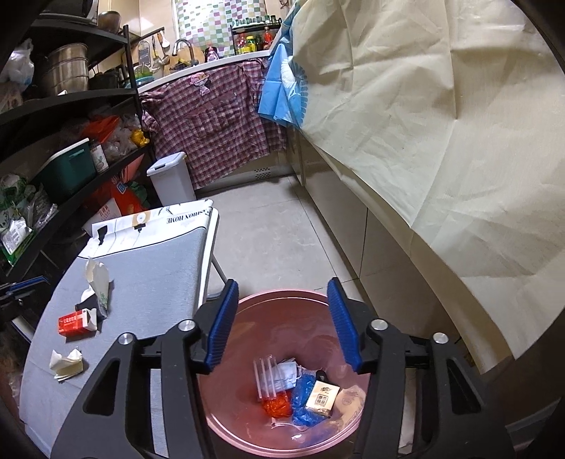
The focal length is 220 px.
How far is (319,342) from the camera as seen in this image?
368mm

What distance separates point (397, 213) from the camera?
0.601 ft

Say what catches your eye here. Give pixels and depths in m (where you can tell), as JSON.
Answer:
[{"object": "crumpled paper", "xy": [67, 364]}, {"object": "small tan box", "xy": [323, 397], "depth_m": 0.342}, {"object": "orange wrapper", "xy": [277, 406], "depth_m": 0.330}, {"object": "blue wrapper", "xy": [304, 403], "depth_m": 0.339}, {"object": "pink bin", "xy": [279, 297], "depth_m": 0.332}]

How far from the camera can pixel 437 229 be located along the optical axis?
12.5 centimetres

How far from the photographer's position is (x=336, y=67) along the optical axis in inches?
10.66

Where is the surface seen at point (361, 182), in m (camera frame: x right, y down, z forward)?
(0.102, -0.064, 0.261)

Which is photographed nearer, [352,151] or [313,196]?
[352,151]

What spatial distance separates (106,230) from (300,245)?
2.277 feet

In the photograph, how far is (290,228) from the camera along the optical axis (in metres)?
0.94

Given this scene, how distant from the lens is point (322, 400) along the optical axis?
33.7 cm

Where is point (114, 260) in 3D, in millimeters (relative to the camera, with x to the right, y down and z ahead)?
(-396, 68, 397)

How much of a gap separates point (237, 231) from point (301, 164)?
428 mm

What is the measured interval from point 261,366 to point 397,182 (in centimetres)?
40.7

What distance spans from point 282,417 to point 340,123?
0.57 meters

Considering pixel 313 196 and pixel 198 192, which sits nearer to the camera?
pixel 313 196

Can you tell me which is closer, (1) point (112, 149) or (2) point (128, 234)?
(2) point (128, 234)

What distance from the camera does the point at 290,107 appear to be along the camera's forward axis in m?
0.54

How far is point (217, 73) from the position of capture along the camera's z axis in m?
0.93
